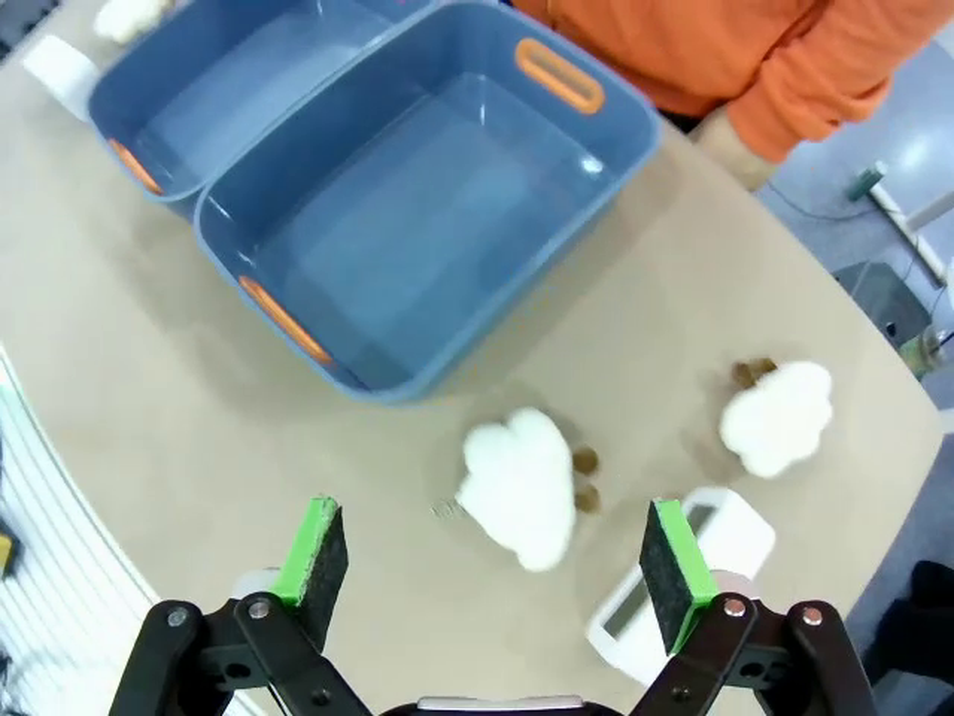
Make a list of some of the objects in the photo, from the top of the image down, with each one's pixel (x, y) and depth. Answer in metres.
blue plastic bin: [201, 88], 0.427 m
blue plastic bin: [388, 223], 0.401 m
white plush toy: [774, 424], 0.354 m
white plush toy: [517, 485], 0.336 m
white plastic device: [732, 536], 0.307 m

